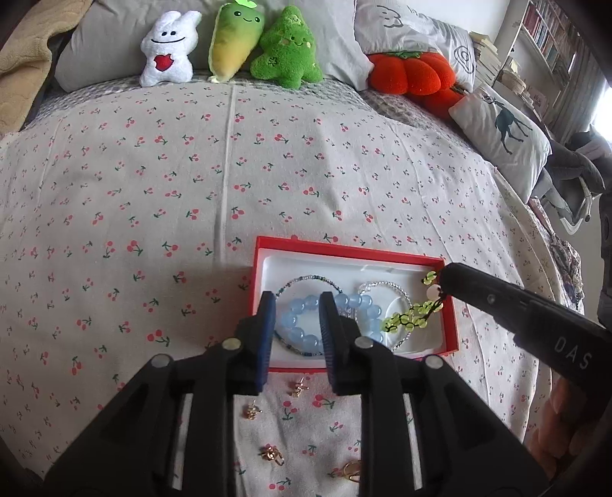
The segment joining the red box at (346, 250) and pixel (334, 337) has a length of 10.5 centimeters.
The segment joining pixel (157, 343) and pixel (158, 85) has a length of 46.0 centimeters.
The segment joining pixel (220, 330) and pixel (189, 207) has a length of 12.6 centimeters.
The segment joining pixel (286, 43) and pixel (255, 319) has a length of 50.7 centimeters.
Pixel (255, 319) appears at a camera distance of 9.1 centimeters.
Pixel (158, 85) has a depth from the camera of 33.2 centimeters.
